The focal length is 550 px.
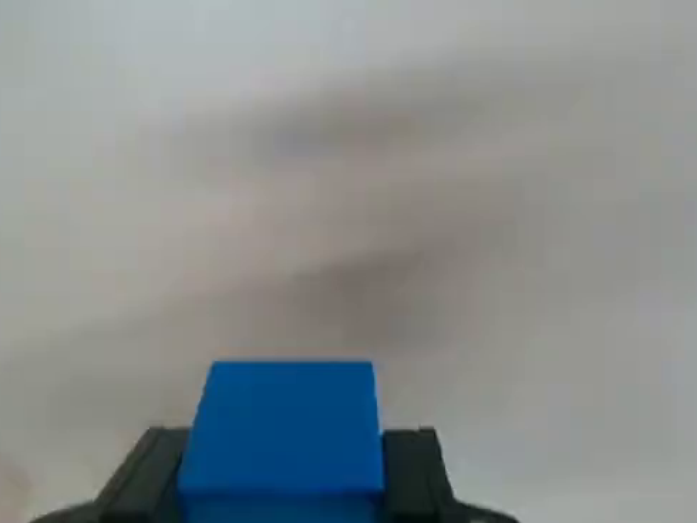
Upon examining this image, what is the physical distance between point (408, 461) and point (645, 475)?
0.309m

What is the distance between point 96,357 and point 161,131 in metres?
0.139

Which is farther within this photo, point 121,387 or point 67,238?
point 121,387

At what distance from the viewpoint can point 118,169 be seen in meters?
0.264

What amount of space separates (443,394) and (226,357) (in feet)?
0.420

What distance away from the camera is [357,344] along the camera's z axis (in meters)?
0.309

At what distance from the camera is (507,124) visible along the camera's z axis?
263 mm

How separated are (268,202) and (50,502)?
260 mm

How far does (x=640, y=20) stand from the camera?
247mm

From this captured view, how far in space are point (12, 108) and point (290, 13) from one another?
0.137m

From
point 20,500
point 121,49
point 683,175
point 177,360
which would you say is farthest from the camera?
point 20,500

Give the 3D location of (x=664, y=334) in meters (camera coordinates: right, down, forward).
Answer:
(0.177, 0.041, 0.314)

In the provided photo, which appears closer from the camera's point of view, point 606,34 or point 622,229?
point 606,34

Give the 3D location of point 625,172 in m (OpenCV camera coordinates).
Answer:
(0.135, -0.043, 0.275)

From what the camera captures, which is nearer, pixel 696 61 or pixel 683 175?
pixel 696 61

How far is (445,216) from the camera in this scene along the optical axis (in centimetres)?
28.1

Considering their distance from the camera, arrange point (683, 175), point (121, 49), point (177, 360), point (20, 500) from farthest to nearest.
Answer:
point (20, 500) → point (177, 360) → point (683, 175) → point (121, 49)

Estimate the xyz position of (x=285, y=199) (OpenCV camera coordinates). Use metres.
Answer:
(-0.032, -0.031, 0.274)

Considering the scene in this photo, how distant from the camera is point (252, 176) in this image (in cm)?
26.9

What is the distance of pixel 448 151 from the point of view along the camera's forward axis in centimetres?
26.7

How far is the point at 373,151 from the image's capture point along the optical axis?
266 mm

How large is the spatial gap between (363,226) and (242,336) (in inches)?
3.63

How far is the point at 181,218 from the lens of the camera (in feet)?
0.903
